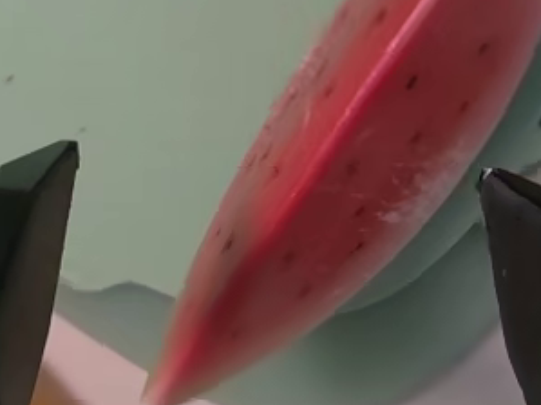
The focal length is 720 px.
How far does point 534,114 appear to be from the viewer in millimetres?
187

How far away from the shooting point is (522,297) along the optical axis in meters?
0.111

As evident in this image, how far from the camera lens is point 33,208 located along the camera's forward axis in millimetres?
99

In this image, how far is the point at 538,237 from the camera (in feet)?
0.349

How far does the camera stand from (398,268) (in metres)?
0.207

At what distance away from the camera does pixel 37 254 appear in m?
0.100

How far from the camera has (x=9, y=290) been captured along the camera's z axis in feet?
0.290

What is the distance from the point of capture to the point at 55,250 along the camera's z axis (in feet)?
0.364

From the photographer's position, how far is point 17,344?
9.2cm
